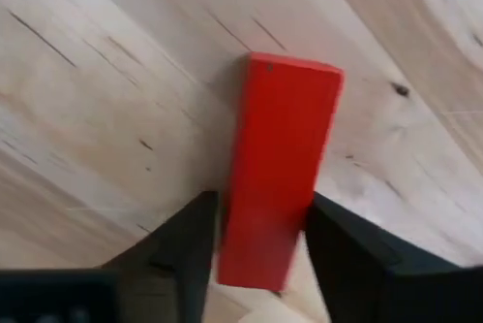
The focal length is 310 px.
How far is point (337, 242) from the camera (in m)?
0.077
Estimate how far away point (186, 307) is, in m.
0.066
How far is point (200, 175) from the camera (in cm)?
9.8
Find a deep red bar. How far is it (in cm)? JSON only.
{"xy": [291, 90], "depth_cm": 7.6}
